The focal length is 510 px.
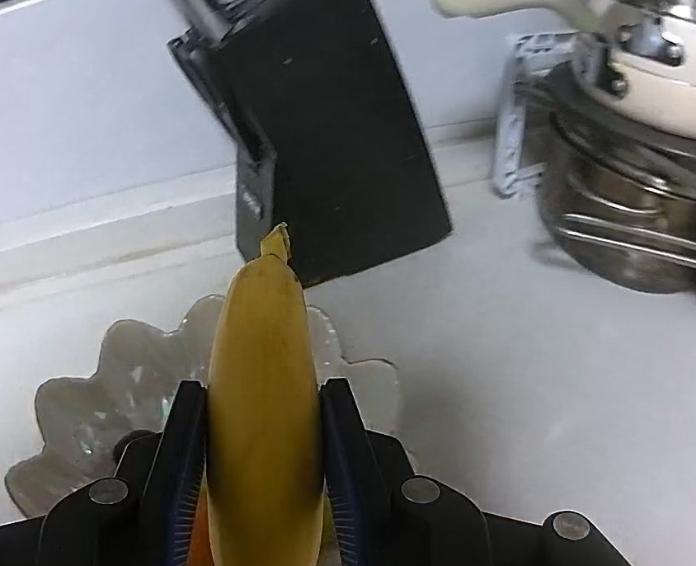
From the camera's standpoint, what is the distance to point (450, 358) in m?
0.346

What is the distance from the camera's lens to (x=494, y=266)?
422 mm

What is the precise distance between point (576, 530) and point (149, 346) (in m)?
0.265

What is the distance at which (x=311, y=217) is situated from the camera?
1.186 feet

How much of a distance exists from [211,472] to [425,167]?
1.051 ft

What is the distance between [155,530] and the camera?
0.071 meters

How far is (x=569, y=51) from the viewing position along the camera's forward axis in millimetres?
416

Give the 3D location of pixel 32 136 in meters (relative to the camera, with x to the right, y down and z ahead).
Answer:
(-0.258, -0.122, 0.351)

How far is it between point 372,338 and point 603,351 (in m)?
0.175

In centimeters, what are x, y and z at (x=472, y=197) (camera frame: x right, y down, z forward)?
(12.9, -8.5, 50.7)

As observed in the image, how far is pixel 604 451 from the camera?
0.279 meters

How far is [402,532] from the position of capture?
0.078 m

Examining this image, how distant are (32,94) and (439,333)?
1.208 ft

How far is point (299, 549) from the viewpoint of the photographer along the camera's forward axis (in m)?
0.098

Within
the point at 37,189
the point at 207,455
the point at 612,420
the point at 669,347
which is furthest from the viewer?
the point at 37,189

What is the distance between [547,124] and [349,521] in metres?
0.418

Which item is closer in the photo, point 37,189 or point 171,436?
point 171,436

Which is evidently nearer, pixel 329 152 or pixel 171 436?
pixel 171 436

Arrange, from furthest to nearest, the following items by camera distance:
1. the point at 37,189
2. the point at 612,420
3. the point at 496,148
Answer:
1. the point at 496,148
2. the point at 37,189
3. the point at 612,420

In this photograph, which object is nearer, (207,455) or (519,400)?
(207,455)

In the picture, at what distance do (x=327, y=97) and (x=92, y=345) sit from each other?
0.253 metres

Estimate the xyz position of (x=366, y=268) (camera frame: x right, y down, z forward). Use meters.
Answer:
(0.015, -0.012, 0.420)

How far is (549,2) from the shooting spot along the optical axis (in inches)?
10.72
